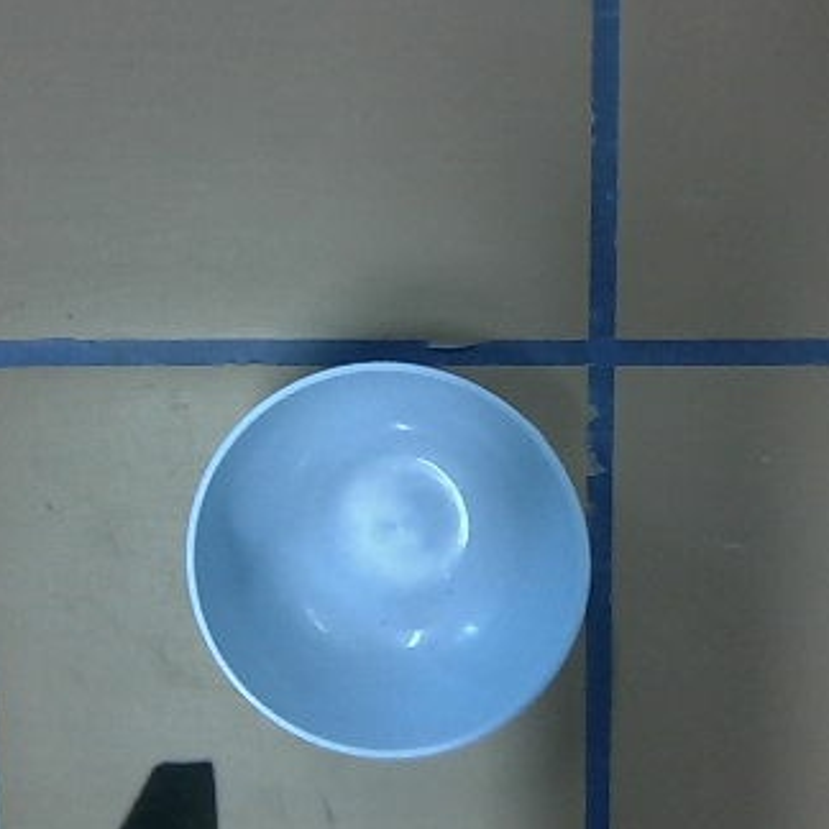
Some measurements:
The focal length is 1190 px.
the blue bowl at pixel x=390, y=551 z-depth: 17.8 inches.
the blue bowl at pixel x=390, y=551 width (real): 5.4 inches.
